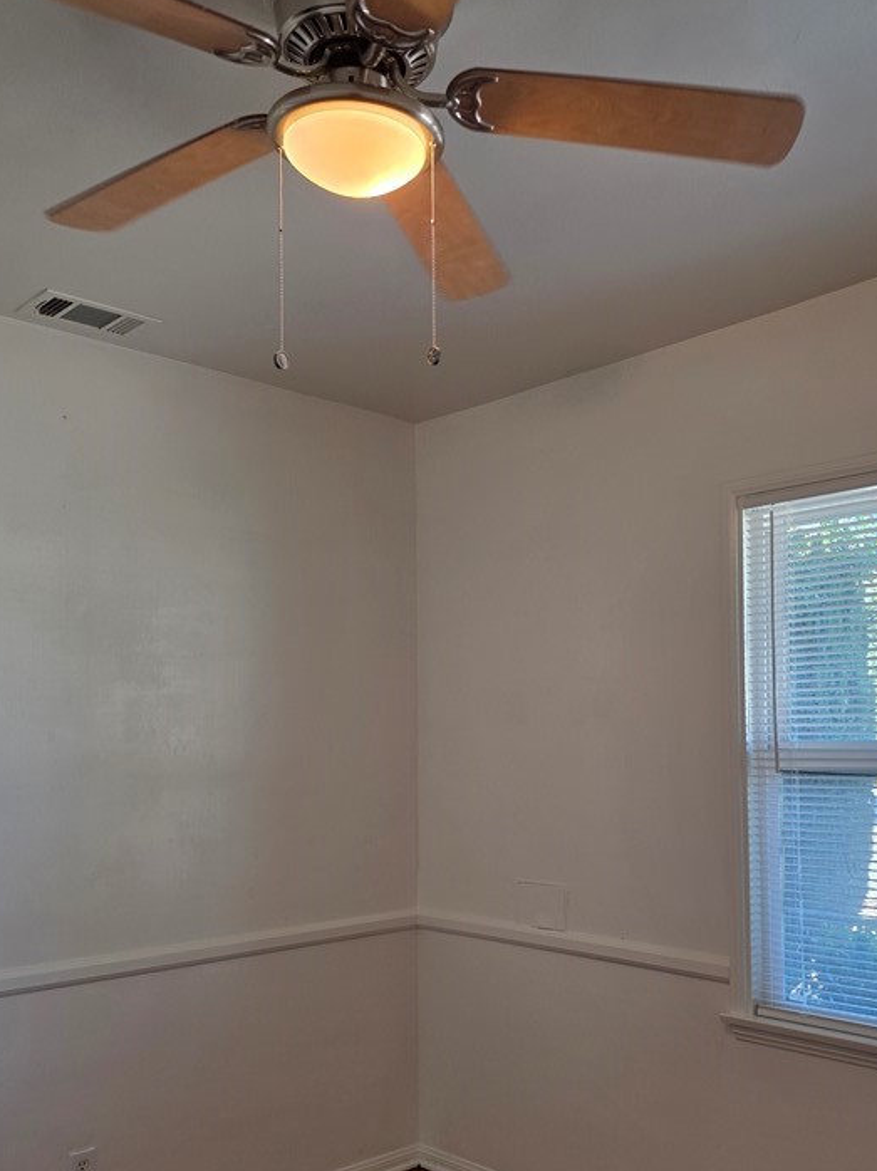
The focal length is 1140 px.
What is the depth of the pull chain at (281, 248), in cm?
158.7
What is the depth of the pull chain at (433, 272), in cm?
157.0
